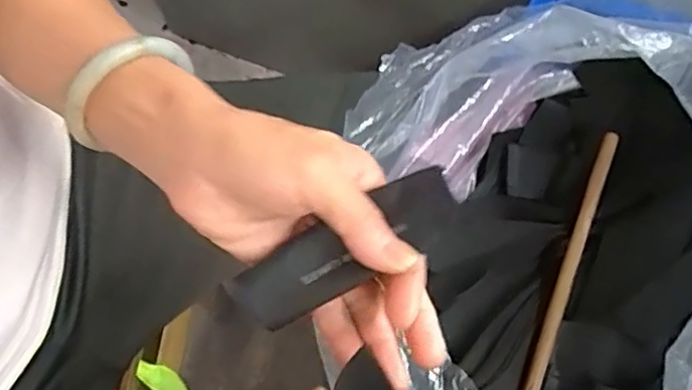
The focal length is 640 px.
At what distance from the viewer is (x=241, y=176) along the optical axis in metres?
0.27

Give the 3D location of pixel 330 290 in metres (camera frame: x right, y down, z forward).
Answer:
(-0.007, 0.043, 0.289)

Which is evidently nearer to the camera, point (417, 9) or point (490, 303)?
point (490, 303)

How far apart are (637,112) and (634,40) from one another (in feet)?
0.37

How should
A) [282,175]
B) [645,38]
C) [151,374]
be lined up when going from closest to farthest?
[282,175] → [645,38] → [151,374]

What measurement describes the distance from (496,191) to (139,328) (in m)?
0.32

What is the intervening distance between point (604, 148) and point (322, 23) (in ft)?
1.65

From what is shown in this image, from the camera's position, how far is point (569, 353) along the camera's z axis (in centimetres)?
50.4

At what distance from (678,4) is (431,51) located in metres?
0.19

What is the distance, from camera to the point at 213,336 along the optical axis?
1009 mm

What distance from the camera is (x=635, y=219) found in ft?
1.87

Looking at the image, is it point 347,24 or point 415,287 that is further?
point 347,24

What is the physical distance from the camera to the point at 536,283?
0.51m

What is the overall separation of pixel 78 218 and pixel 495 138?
1.140 ft

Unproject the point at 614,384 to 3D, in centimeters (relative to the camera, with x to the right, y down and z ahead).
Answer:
(20.8, 14.7, 49.6)

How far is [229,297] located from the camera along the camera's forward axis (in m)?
1.01

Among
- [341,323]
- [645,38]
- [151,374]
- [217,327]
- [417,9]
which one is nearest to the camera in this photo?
[341,323]

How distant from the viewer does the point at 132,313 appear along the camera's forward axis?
1.570 ft

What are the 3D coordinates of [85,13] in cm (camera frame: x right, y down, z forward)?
(-13.1, -9.2, 32.3)

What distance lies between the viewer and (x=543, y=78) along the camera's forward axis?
0.57 metres

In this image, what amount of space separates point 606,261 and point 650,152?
0.10 meters

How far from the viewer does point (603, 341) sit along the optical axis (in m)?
0.51

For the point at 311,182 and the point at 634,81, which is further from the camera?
the point at 634,81
